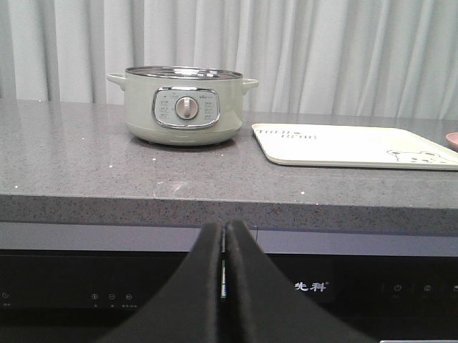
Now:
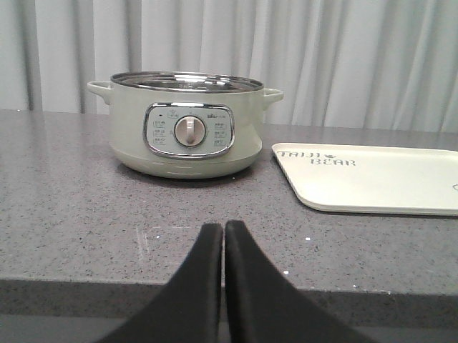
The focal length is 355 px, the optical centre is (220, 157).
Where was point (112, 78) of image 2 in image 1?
[126, 70]
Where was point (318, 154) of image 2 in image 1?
[288, 131]
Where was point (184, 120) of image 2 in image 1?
[183, 100]
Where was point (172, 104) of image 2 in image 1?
[173, 88]
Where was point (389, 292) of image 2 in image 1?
[317, 204]
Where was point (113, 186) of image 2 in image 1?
[129, 150]
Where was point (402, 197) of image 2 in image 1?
[344, 156]
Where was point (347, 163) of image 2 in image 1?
[310, 137]
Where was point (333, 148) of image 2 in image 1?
[300, 127]
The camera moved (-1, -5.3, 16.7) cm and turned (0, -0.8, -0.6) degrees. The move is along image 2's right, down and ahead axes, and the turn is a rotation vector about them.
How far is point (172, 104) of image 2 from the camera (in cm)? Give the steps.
In image 1: (173, 88)
Lens distortion: small
Without the rotation = (173, 88) rotated by (0, 0.8, 0.6) degrees = (179, 88)
Disparity in y = 88 − 104 = -16 px
Pixels from centre = 88 − 157 = -69 px
Depth = (focal length × move down − pixels from centre × move ahead) ÷ disparity = (355 × (-5.3) − (-69) × 16.7) ÷ (-16) = (-1881.5 − (-1152.3)) ÷ (-16) = -729.2 ÷ (-16) = 45.6 cm
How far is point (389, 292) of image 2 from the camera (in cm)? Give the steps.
In image 1: (317, 204)
Lens distortion: small
Without the rotation = (317, 204) rotated by (0, 0.8, 0.6) degrees = (322, 205)
Disparity in y = 205 − 292 = -87 px
Pixels from centre = 205 − 157 = 48 px
Depth = (focal length × move down − pixels from centre × move ahead) ÷ disparity = (355 × (-5.3) − 48 × 16.7) ÷ (-87) = (-1881.5 − 801.6) ÷ (-87) = -2683.1 ÷ (-87) = 30.8 cm
